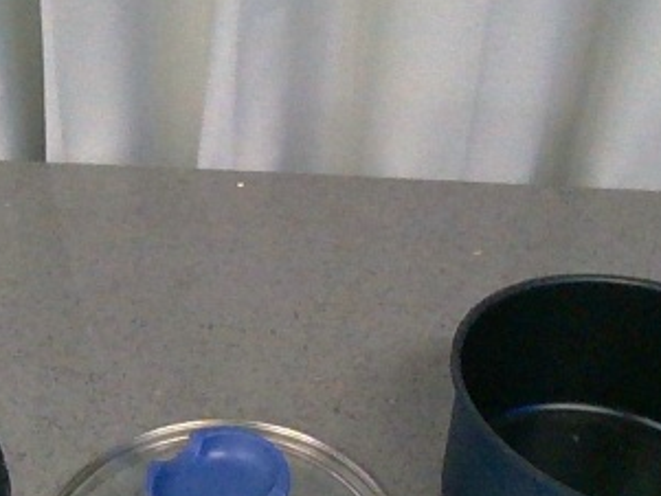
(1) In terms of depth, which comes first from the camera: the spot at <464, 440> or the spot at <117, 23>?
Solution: spot at <464, 440>
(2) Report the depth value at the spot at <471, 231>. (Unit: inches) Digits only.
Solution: 26.2
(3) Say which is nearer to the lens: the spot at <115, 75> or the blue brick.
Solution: Not in the image
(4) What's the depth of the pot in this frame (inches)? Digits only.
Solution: 17.8
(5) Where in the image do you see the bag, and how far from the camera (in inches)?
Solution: Bag not visible
